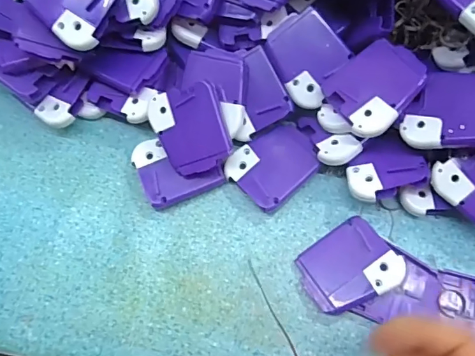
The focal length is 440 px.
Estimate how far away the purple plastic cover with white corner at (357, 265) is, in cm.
29.8
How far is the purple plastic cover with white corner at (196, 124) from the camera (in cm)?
31.3
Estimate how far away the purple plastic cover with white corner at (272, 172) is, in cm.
32.5
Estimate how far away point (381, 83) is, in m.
0.29
